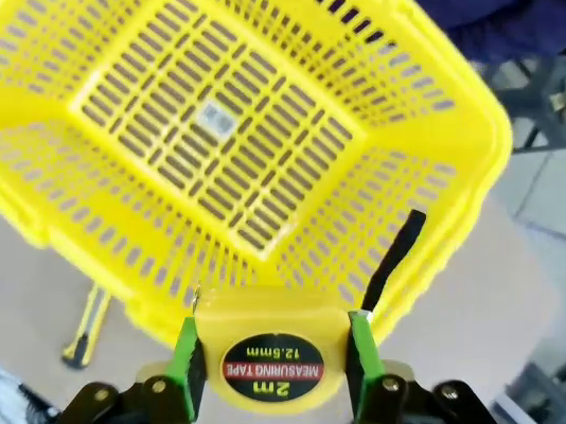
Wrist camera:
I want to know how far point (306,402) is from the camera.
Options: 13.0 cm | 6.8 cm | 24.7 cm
13.0 cm
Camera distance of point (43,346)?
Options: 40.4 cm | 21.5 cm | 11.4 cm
40.4 cm
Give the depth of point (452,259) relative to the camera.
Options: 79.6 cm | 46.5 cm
46.5 cm
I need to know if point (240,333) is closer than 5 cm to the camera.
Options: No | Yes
No
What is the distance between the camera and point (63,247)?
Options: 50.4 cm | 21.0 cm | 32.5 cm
21.0 cm
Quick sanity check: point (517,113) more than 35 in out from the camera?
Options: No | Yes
Yes
